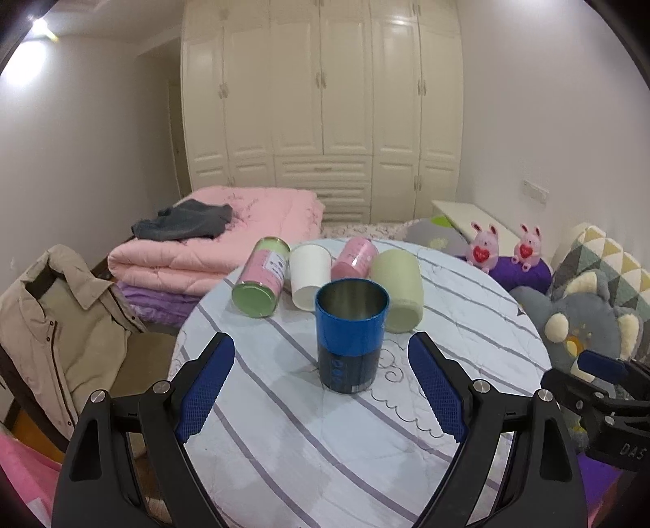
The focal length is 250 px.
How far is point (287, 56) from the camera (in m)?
1.416
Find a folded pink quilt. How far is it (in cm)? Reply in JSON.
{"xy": [228, 240], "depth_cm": 94.2}
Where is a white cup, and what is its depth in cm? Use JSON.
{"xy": [310, 271], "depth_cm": 35.2}
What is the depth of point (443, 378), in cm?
7.6
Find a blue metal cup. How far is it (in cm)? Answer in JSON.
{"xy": [350, 335], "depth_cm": 19.8}
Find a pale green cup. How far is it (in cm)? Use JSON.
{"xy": [400, 291], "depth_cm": 30.2}
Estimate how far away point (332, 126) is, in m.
1.725
